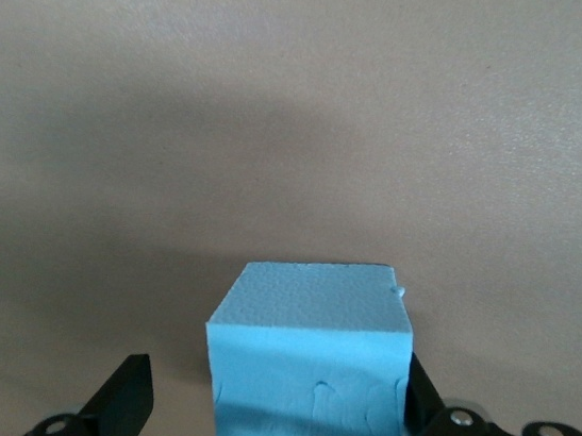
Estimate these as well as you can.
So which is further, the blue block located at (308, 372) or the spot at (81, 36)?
The spot at (81, 36) is more distant.
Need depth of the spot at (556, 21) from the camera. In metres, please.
Around 0.140 metres.
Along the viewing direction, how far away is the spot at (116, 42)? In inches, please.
It's about 6.4 inches away.
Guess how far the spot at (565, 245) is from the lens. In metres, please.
Maybe 0.154 metres.
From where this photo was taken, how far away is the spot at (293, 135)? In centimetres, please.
That's 16.0 centimetres.
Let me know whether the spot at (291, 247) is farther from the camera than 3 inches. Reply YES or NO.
YES
